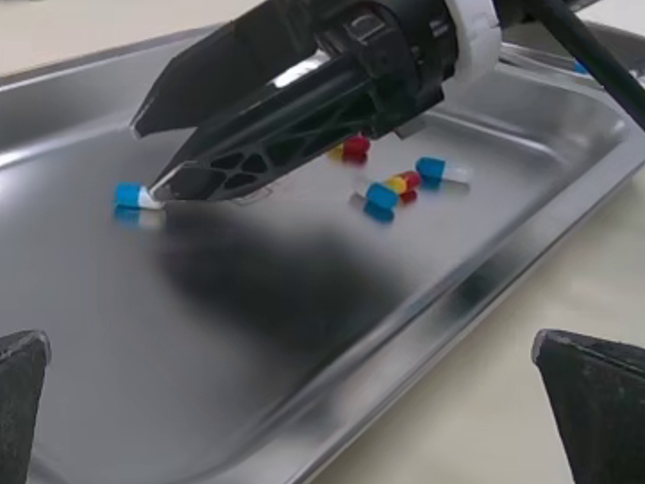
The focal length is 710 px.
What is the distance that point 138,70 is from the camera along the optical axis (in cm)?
32.2

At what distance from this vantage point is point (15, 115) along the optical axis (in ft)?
0.897

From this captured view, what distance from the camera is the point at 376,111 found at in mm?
215

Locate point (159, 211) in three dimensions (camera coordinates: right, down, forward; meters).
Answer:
(-0.056, -0.011, 0.241)

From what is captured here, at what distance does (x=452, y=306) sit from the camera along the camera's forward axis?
0.175 m

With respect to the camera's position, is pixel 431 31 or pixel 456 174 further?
pixel 456 174

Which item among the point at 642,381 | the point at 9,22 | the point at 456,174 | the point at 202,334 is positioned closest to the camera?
the point at 642,381

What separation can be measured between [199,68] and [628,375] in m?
0.215

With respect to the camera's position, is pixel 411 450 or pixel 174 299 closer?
pixel 411 450

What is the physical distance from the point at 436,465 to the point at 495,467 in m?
0.013

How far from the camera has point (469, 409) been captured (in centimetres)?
17.4

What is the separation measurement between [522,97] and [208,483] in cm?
26.1

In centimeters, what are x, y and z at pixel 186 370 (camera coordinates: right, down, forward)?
(-3.4, 3.2, 17.4)

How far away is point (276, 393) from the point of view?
6.69 inches

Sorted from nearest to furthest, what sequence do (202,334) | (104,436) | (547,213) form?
(104,436)
(202,334)
(547,213)

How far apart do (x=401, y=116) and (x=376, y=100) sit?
0.012 metres

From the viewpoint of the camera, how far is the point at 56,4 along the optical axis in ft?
1.529

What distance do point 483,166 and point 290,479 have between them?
0.663ft

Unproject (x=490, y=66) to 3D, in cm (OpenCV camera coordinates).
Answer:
(4.8, -5.1, 21.7)

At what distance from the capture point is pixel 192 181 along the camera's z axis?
8.51 inches

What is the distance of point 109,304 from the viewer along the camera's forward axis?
19.4cm

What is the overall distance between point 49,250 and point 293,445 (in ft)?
0.395

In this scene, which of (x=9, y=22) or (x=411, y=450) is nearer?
(x=411, y=450)
